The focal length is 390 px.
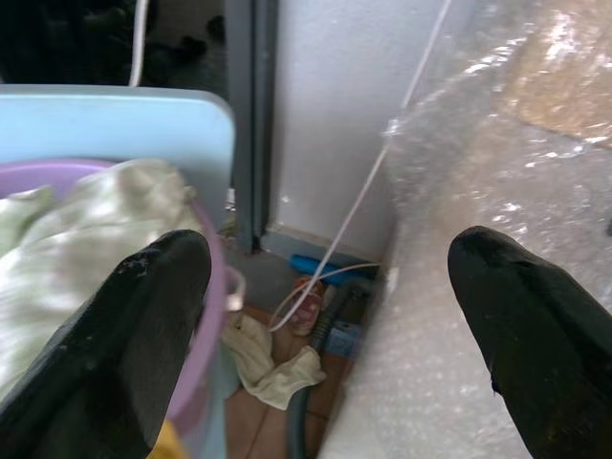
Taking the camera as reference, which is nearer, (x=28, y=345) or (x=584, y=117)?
(x=584, y=117)

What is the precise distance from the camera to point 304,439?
0.80 metres

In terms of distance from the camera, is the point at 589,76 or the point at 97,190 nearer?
the point at 589,76

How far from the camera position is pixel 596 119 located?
0.14m

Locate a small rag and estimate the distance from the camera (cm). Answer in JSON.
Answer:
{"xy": [278, 384], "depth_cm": 83.3}

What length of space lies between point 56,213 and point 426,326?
0.816 feet

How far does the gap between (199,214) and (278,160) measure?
55.7 centimetres

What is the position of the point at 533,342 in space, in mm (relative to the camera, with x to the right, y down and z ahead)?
(40, 20, 69)

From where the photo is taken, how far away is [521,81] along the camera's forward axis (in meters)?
0.14

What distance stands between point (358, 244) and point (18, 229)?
0.77 m

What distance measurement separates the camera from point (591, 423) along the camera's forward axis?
0.06 meters

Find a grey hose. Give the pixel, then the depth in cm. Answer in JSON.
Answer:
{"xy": [301, 425], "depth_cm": 80.9}

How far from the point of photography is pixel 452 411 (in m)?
0.24

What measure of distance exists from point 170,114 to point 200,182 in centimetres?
7.9

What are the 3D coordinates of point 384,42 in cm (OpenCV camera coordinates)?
(12.6, -31.4, 65.2)

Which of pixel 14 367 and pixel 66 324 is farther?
pixel 14 367

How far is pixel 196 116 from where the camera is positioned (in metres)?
0.37

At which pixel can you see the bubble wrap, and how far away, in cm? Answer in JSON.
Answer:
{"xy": [497, 191], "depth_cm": 16.7}

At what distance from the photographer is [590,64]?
13.4 cm

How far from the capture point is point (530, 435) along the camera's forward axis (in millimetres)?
72
